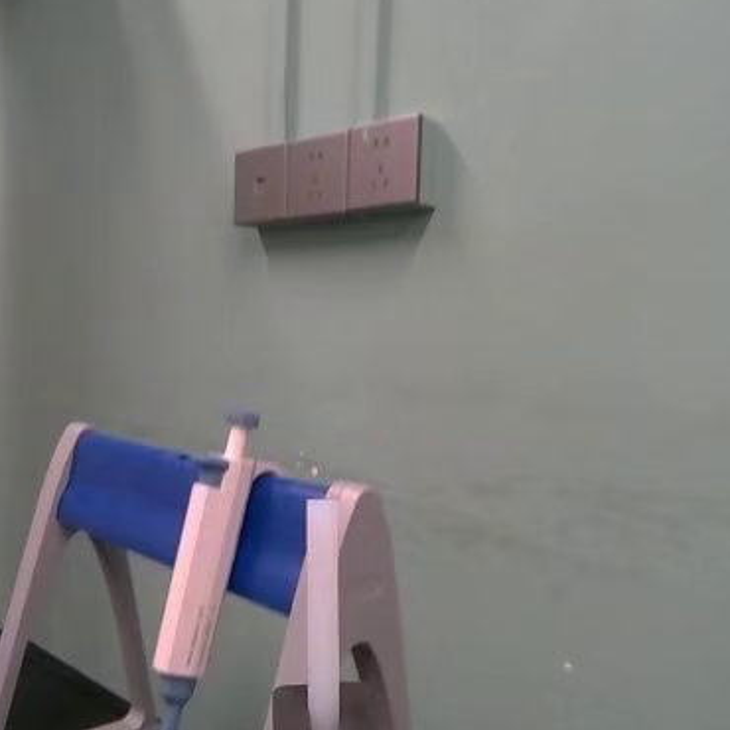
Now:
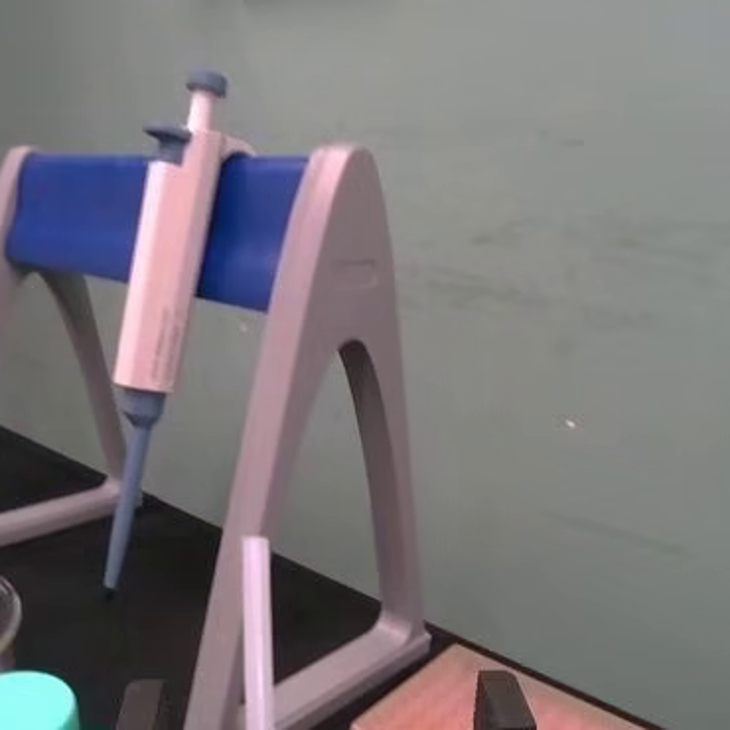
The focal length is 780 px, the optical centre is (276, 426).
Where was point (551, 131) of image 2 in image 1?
[537, 401]
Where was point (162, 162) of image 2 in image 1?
[204, 485]
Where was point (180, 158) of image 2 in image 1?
[219, 483]
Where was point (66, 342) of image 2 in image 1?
[90, 543]
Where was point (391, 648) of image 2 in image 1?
out of view
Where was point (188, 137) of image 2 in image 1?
[226, 465]
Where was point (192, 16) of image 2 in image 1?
[224, 275]
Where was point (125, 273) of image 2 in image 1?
[165, 555]
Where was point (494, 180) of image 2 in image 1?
[489, 438]
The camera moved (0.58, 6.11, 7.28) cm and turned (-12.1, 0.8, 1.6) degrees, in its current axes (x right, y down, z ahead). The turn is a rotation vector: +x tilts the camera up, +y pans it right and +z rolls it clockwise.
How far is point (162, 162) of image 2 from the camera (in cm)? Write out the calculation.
Same point in image 1: (204, 485)
Lens distortion: small
Corrected for the turn = (204, 485) rotated by (12.1, -0.8, -1.6) degrees = (192, 322)
Shift in y = 322 - 162 = 160 px
Pixels from centre = 322 - 426 = -104 px
Depth = (focal length * move down - pixels from centre * move ahead) / shift = (780 * 6.11 - (-104) * 7.28) / 160 = (4765.8 - (-757.12)) / 160 = 5522.92 / 160 = 34.5 cm
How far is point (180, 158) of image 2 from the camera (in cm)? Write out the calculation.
Same point in image 1: (219, 483)
Lens distortion: small
Corrected for the turn = (219, 483) rotated by (12.1, -0.8, -1.6) degrees = (207, 319)
Shift in y = 319 - 158 = 161 px
Pixels from centre = 319 - 426 = -107 px
Depth = (focal length * move down - pixels from centre * move ahead) / shift = (780 * 6.11 - (-107) * 7.28) / 161 = (4765.8 - (-778.96)) / 161 = 5544.76 / 161 = 34.4 cm
